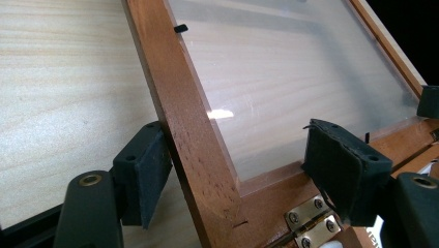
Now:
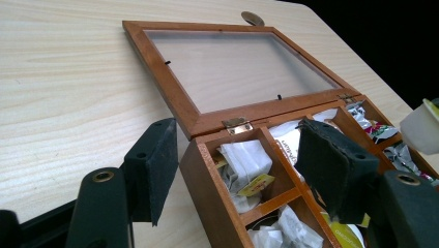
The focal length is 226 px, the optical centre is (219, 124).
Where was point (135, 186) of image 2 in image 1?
on the gripper
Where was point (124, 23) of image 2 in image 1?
out of view
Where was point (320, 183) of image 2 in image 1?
on the gripper
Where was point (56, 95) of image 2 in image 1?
out of view
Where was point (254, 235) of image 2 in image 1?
out of view
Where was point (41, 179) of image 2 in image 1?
out of view
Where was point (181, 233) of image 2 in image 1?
out of view
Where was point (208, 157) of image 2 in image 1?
out of view
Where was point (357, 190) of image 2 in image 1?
on the gripper
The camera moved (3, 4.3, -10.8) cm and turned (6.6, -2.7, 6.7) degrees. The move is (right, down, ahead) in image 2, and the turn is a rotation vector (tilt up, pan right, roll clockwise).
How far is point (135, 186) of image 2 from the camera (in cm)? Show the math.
Same point in image 1: it moves with the camera, so can't triangulate
Depth ≈ 6.8 cm
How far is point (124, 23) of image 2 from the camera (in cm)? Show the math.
Same point in image 1: out of view, so can't triangulate
Depth ≈ 26.4 cm
